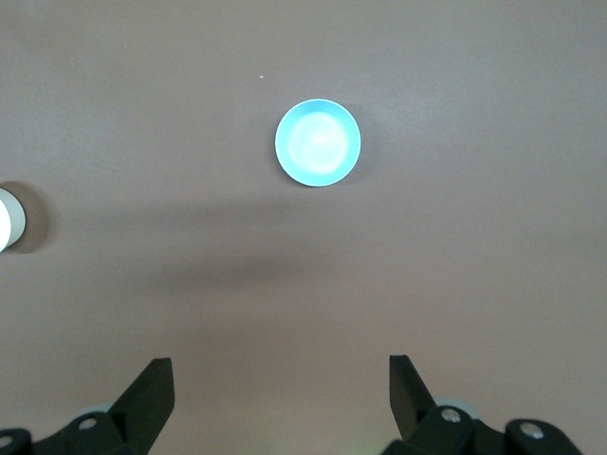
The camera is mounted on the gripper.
In the real world, how wide is the sky-blue bowl seen at column 318, row 142, in cm?
=> About 12.5 cm.
Judging from the image, how far is the sky-blue bowl seen at column 318, row 142 from the white bowl seen at column 9, row 230, in cm?
=> About 47.7 cm.
what depth is the sky-blue bowl seen at column 318, row 142 at
Answer in cm.
=> About 55.0 cm.
